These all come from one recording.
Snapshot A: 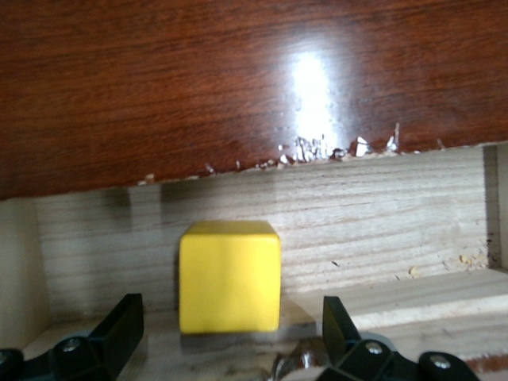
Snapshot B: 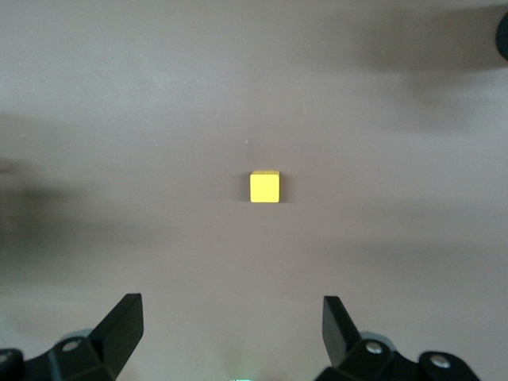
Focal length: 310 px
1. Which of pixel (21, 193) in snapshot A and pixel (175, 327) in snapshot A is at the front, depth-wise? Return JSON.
{"value": "pixel (21, 193) in snapshot A"}
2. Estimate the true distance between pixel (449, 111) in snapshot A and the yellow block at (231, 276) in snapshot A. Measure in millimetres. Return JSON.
{"value_mm": 115}
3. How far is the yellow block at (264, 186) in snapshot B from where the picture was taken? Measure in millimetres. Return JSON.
{"value_mm": 534}
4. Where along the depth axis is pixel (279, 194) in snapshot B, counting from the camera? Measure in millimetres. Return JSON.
{"value_mm": 582}
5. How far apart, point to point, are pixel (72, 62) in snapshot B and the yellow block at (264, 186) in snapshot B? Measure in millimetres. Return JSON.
{"value_mm": 429}
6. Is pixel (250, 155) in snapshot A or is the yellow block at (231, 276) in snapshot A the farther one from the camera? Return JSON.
{"value": "yellow block at (231, 276) in snapshot A"}
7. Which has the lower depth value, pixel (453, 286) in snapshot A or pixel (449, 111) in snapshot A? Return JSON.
{"value": "pixel (449, 111) in snapshot A"}
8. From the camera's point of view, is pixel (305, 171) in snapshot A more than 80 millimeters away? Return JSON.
{"value": true}
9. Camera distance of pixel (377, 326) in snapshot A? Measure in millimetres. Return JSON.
{"value_mm": 168}
